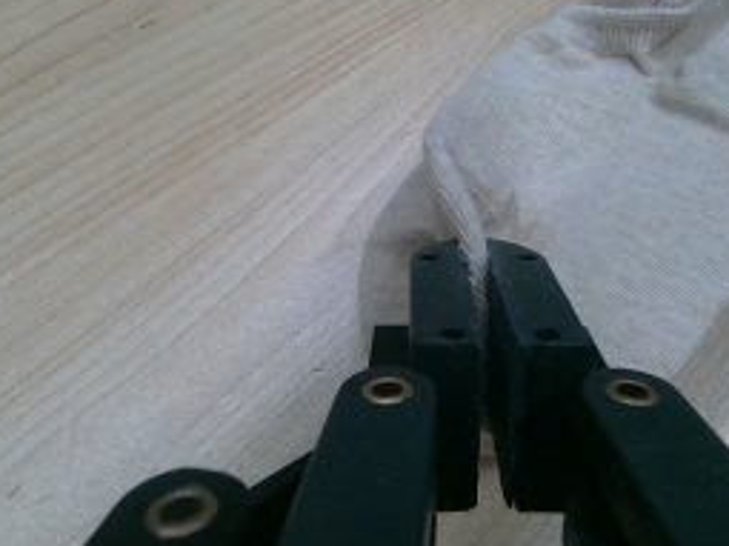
depth of the cloth at <664, 158>
(in centimetres) No need to be exact. Answer: 13 centimetres or so.
depth of the point at <444, 41>
(in centimetres) No need to be exact. Answer: 20 centimetres or so.
depth of the point at <556, 55>
(in centimetres) No need to be exact. Answer: 16 centimetres or so.
depth of the point at <164, 307>
(in centimetres) No need to be exact. Answer: 16 centimetres or so.
depth of the point at <467, 487>
(in centimetres) No need to be exact. Answer: 8 centimetres or so.
depth of the point at <473, 495>
(in centimetres) No need to be exact. Answer: 8 centimetres or so.
Work out whether the point at <627, 4> or the point at <147, 475> is the more distant one. Answer: The point at <627, 4> is more distant.
